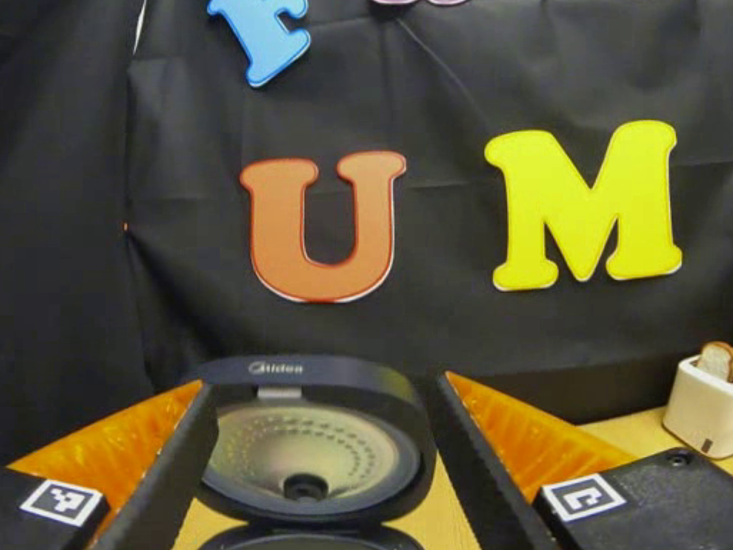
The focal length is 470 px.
How far away does the spot at pixel (x=480, y=192) sit from the point where this was shot? Use cm. Answer in a sentence. -> Looking through the camera, the spot at pixel (x=480, y=192) is about 70.5 centimetres away.
40 centimetres: is the spot at pixel (x=129, y=375) farther than that from the camera? -> Yes
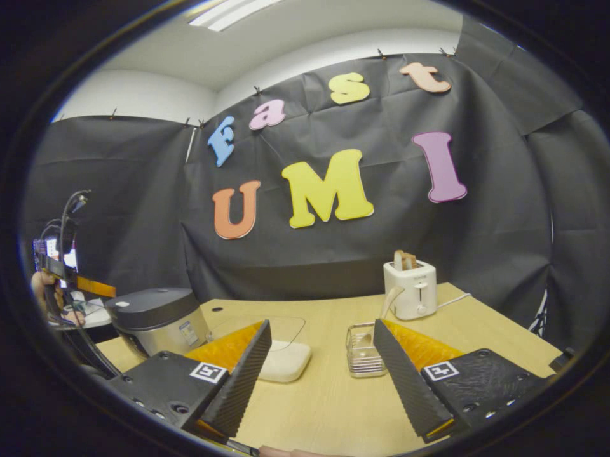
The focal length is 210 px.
How far away does the spot at pixel (x=304, y=186) sit from the point where this was shot? Use cm. Answer in a sentence. -> Looking through the camera, the spot at pixel (x=304, y=186) is about 62.6 centimetres away.
10 centimetres: is the spot at pixel (x=316, y=365) farther than that from the camera? -> Yes
